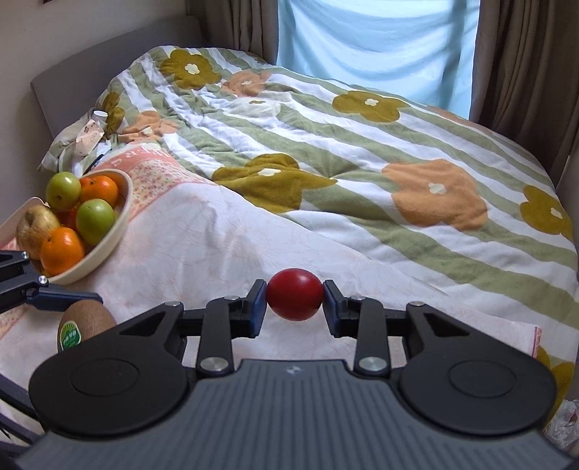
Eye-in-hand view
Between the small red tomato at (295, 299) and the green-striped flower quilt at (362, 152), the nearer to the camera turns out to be the small red tomato.
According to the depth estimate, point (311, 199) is 57 centimetres from the camera.
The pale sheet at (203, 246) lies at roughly 26 centimetres from the camera.
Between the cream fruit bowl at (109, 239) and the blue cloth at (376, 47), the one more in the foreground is the cream fruit bowl.
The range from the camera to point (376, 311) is 9 centimetres.
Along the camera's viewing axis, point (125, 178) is 30 centimetres out.
